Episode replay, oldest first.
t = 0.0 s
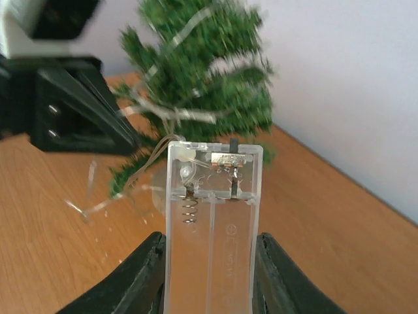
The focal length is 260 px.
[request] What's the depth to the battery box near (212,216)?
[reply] Somewhere near 8.8 centimetres.
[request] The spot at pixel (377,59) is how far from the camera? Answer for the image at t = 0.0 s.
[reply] 49.2 centimetres from the camera.
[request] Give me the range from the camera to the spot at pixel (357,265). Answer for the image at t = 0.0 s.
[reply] Roughly 45.0 centimetres.
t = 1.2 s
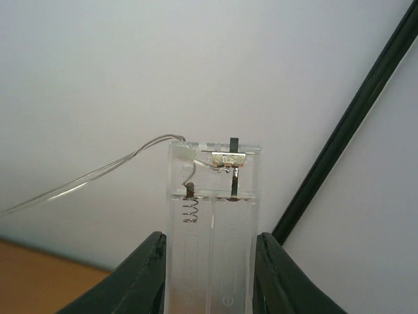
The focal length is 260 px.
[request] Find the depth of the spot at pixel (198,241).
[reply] Close to 8.8 centimetres.
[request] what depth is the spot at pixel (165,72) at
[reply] Around 51.3 centimetres.
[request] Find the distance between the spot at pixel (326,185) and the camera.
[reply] About 57.0 centimetres from the camera.
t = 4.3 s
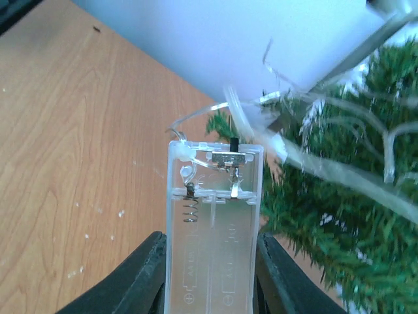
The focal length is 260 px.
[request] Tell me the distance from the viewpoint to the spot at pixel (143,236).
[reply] 30.6 centimetres.
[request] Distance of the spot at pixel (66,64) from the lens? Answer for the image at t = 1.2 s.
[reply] The camera is 49.9 centimetres from the spot at pixel (66,64).
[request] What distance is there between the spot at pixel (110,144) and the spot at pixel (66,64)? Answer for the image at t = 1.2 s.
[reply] Just about 17.9 centimetres.
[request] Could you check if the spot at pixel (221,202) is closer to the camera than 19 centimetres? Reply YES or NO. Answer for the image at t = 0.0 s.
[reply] YES
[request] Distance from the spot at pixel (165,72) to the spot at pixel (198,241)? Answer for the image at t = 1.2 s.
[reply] 47.6 centimetres or so.
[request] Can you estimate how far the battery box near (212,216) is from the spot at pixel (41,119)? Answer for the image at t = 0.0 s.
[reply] The distance is about 16.9 centimetres.
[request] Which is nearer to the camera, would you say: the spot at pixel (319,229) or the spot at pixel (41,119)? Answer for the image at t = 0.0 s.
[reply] The spot at pixel (41,119) is closer.
